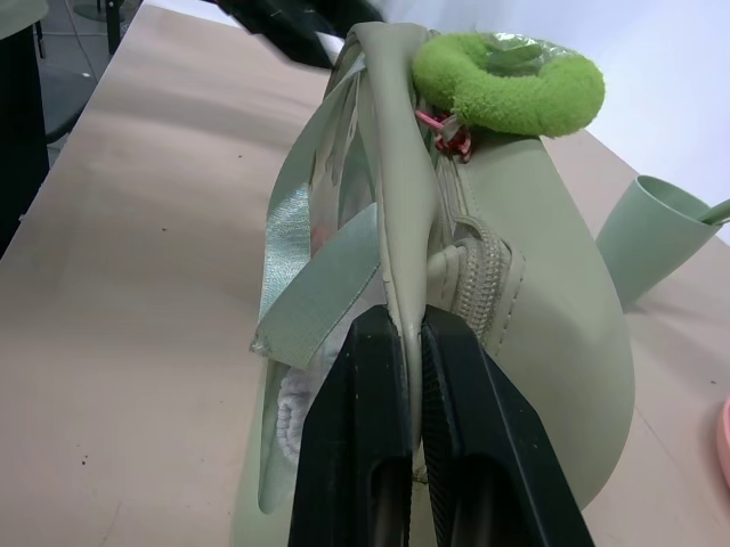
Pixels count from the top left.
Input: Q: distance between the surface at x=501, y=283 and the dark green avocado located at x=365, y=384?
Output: I'd need a view that shows the dark green avocado, and this one doesn't.
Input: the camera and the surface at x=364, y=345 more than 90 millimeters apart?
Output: no
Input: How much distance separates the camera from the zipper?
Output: approx. 103 millimeters
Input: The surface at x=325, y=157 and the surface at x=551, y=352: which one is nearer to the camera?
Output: the surface at x=551, y=352
